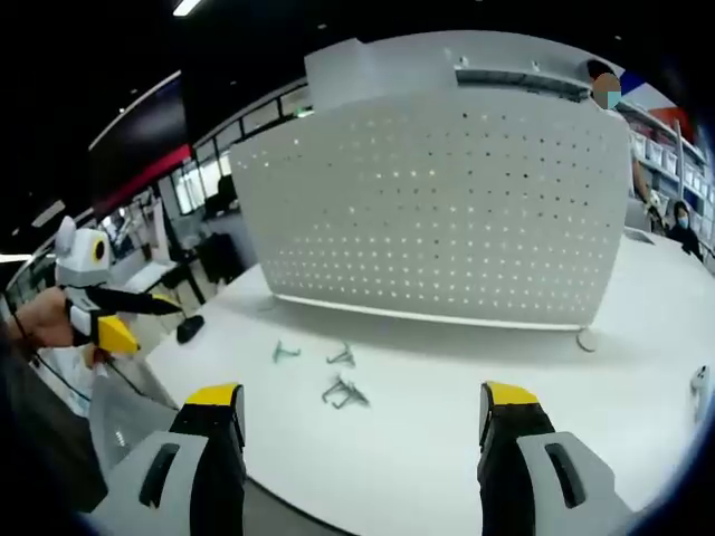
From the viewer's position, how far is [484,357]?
0.315 m

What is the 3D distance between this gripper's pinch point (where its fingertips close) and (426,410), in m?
0.195

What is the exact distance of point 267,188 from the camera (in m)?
0.402

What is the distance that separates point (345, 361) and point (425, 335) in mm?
140

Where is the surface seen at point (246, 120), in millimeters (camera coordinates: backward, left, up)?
(-3333, 2167, 2931)

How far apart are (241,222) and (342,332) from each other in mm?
2258

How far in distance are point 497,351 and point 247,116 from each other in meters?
4.892

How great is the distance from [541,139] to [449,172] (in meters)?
0.142

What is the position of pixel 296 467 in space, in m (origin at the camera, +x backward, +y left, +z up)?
(-0.212, 0.080, -0.235)

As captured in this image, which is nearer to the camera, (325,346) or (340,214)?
(340,214)

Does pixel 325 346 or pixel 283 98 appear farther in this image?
pixel 283 98

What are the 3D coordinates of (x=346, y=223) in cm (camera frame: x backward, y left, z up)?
(-38.1, 2.5, 8.6)

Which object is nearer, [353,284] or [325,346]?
[325,346]

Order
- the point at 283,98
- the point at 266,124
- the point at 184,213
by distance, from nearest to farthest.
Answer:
1. the point at 283,98
2. the point at 266,124
3. the point at 184,213

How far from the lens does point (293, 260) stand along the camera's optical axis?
0.476 meters

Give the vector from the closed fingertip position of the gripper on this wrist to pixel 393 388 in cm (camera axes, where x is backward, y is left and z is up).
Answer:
(-17.8, -3.4, -10.3)

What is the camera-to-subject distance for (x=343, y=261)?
16.72 inches

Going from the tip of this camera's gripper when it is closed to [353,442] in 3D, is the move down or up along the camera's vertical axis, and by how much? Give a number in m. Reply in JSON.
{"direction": "down", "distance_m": 0.151}

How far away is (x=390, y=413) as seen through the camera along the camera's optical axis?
0.886ft

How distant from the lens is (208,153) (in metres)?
3.934

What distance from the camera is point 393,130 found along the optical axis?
27.3cm

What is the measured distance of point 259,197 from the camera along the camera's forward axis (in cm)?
42.2

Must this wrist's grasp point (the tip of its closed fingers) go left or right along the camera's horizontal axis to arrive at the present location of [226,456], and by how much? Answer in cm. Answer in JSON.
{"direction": "left", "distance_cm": 5.8}

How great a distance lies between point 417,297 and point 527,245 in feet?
0.677

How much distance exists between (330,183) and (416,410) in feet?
1.161

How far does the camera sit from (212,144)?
3.798m

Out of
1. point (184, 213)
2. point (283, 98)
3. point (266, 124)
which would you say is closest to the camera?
point (283, 98)
